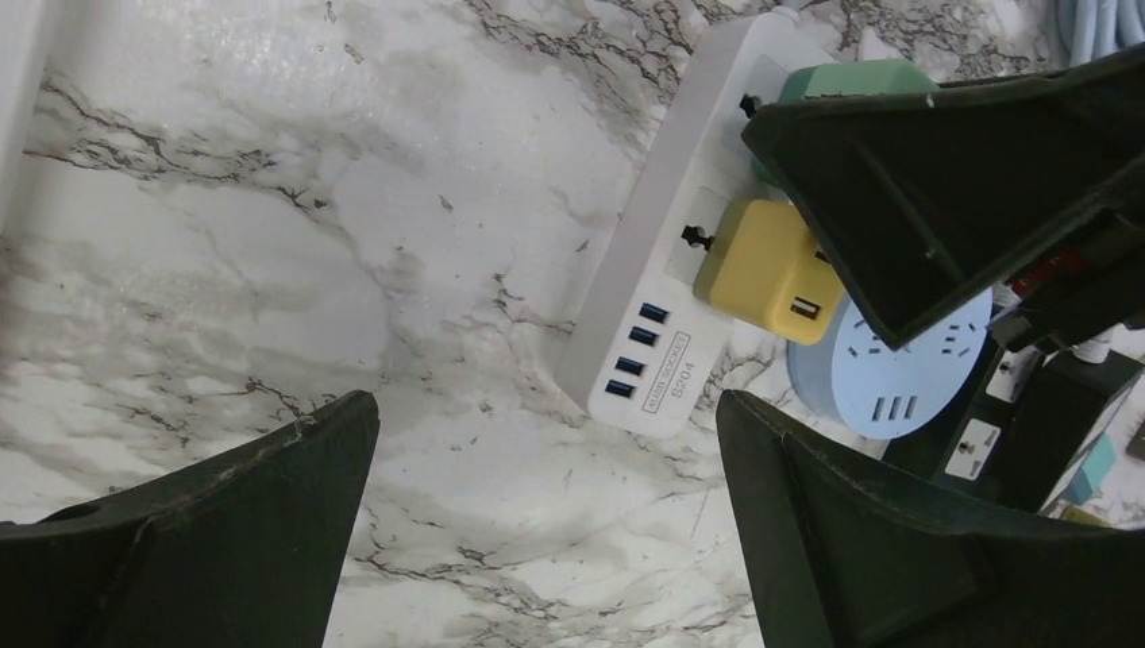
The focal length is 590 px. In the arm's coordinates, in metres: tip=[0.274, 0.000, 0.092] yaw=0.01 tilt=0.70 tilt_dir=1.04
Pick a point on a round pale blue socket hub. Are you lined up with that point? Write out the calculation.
Round pale blue socket hub: pixel (881, 388)
Spot straight below the gripper: (470, 324)
Gap right in the image ≈ 0.192 m
Gap up in the image ≈ -0.047 m
Image right, in the arm's axes = (cos(yaw), sin(yaw)) = (cos(0.01), sin(0.01)) = (1.000, 0.010)
Image up, in the arm's axes = (-sin(yaw), cos(yaw)) = (-0.010, 1.000)
Move = gap right × image right + gap up × image up = 0.192 × (1.000, 0.010) + (-0.047) × (-0.010, 1.000) = (0.192, -0.045) m
New position = tip + move = (0.274, 0.000) + (0.192, -0.045) = (0.466, -0.045) m
Length of the move = √(0.192² + (-0.045)²) = 0.197 m
Lined up (within 0.02 m)? 0.197 ≥ 0.02, so no
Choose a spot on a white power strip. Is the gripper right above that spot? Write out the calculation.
White power strip: pixel (650, 336)
Spot straight below the gripper: (470, 324)
Gap right in the image ≈ 0.062 m
Gap up in the image ≈ -0.005 m
Image right, in the arm's axes = (cos(yaw), sin(yaw)) = (cos(0.01), sin(0.01)) = (1.000, 0.010)
Image up, in the arm's axes = (-sin(yaw), cos(yaw)) = (-0.010, 1.000)
Move = gap right × image right + gap up × image up = 0.062 × (1.000, 0.010) + (-0.005) × (-0.010, 1.000) = (0.062, -0.004) m
New position = tip + move = (0.274, 0.000) + (0.062, -0.004) = (0.336, -0.004) m
Length of the move = √(0.062² + (-0.004)²) = 0.062 m
Lined up (within 0.02 m)? 0.062 ≥ 0.02, so no
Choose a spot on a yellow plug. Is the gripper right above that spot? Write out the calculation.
Yellow plug: pixel (768, 282)
Spot straight below the gripper: (470, 324)
Gap right in the image ≈ 0.077 m
Gap up in the image ≈ 0.023 m
Image right, in the arm's axes = (cos(yaw), sin(yaw)) = (cos(0.01), sin(0.01)) = (1.000, 0.010)
Image up, in the arm's axes = (-sin(yaw), cos(yaw)) = (-0.010, 1.000)
Move = gap right × image right + gap up × image up = 0.077 × (1.000, 0.010) + 0.023 × (-0.010, 1.000) = (0.077, 0.024) m
New position = tip + move = (0.274, 0.000) + (0.077, 0.024) = (0.351, 0.024) m
Length of the move = √(0.077² + 0.024²) = 0.081 m
Lined up (within 0.02 m)? 0.081 ≥ 0.02, so no
